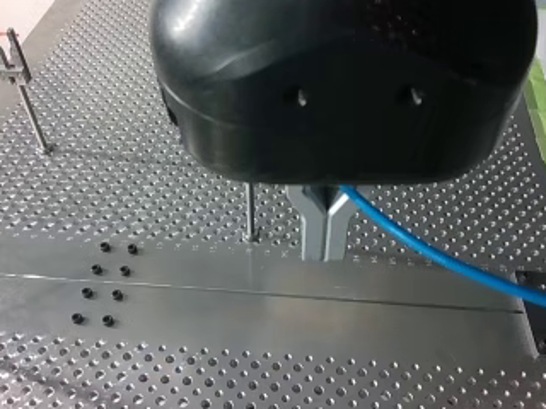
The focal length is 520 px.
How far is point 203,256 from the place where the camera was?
0.571 meters

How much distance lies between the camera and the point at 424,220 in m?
0.613

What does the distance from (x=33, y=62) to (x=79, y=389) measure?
56.6cm

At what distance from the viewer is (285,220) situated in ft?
1.999

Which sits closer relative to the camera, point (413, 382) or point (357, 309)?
point (413, 382)

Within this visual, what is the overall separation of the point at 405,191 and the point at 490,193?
0.107 meters

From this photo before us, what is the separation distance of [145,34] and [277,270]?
1.750 feet

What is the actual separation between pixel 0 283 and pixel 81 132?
0.249 meters

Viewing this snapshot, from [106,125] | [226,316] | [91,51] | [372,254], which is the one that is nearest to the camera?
[226,316]

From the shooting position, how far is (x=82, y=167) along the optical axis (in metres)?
0.664

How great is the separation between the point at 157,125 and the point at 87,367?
358 millimetres

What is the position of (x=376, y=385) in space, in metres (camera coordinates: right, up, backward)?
(0.095, -0.167, -0.471)

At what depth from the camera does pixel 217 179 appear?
655mm

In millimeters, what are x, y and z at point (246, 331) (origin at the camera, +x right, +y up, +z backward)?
(-26, -125, -509)

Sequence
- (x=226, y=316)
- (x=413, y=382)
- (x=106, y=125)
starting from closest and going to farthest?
1. (x=413, y=382)
2. (x=226, y=316)
3. (x=106, y=125)

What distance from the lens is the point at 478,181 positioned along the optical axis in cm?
66.1

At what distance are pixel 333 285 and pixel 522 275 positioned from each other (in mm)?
204

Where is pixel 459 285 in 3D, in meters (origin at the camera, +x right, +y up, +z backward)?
(0.199, -0.087, -0.549)

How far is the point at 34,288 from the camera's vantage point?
539 millimetres

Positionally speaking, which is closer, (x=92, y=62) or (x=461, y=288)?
(x=461, y=288)

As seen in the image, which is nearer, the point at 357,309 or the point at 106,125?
the point at 357,309

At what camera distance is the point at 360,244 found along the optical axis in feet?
1.922

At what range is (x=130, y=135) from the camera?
71.0 cm
